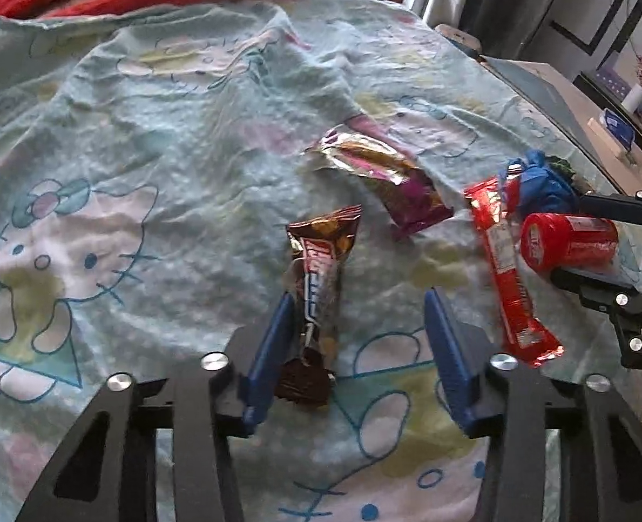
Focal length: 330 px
Which object lies further away from the lens, the spot at (480, 124) or the bed sheet at (128, 135)?
The spot at (480, 124).
How long would a straight line from the brown wrapper at (317, 286) to the spot at (197, 345) be? Answer in mm.
Approx. 50mm.
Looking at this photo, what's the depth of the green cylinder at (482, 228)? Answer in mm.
Green cylinder not found.
Is the spot at (525, 241) more remote from the camera than the spot at (177, 68)? Reply YES or NO.
NO.
Please determine how far apart the spot at (154, 105) and the spot at (81, 126) are. Answer in mm.
Approx. 51mm.
distance from the spot at (247, 379) to the purple wrapper at (393, 184)? Answer in mm.
Approx. 106mm.
